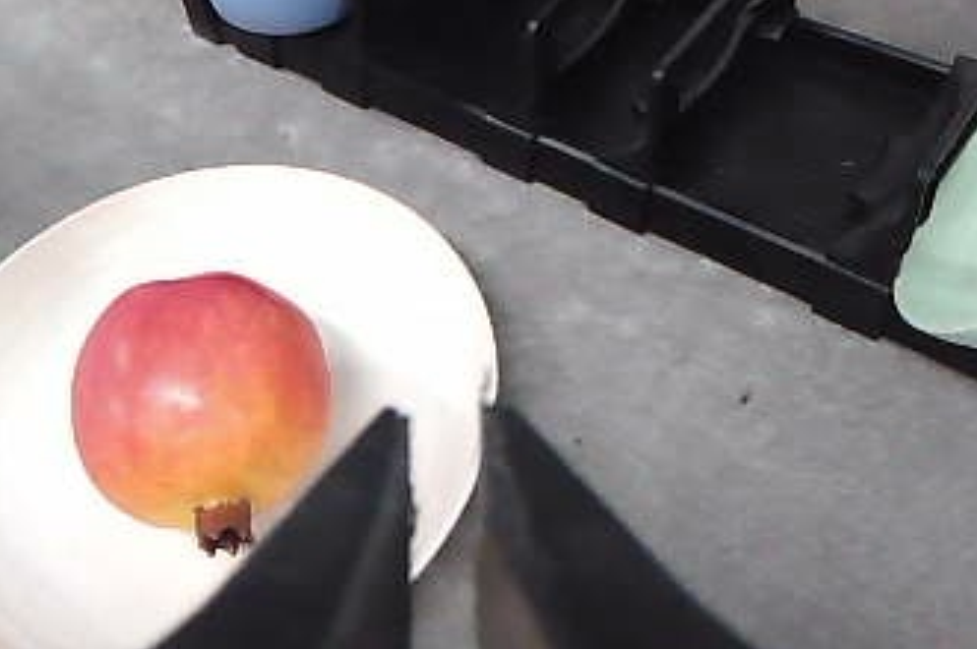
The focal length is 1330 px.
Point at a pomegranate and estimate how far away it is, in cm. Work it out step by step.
Position in the image: (202, 379)
Endpoints: (142, 516), (258, 284)
Apparent size = √((258 − 142)² + (516 − 284)²) = 259 px
True size ≈ 7.4 cm
Distance from the camera = focal length × true size / apparent size = 1330 × 7.4 / 259 = 38.0 cm
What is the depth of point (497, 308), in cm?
47.1
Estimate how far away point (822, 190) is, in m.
0.48
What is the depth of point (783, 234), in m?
0.47
